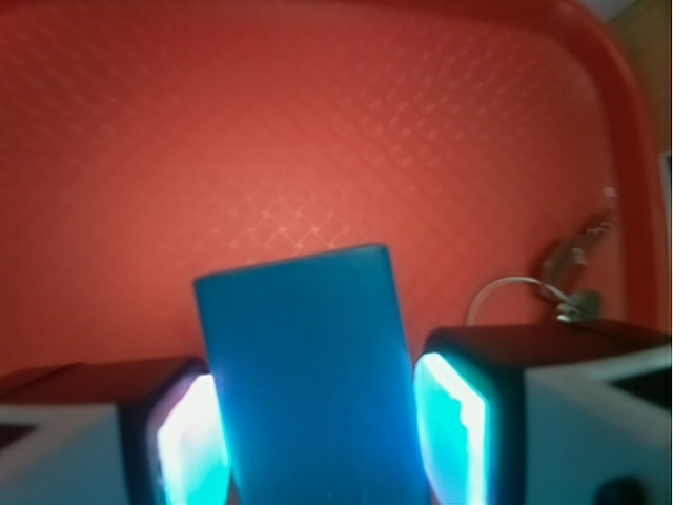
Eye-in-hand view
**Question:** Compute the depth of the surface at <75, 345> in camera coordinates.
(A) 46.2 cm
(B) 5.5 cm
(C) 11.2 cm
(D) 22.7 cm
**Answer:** (C) 11.2 cm

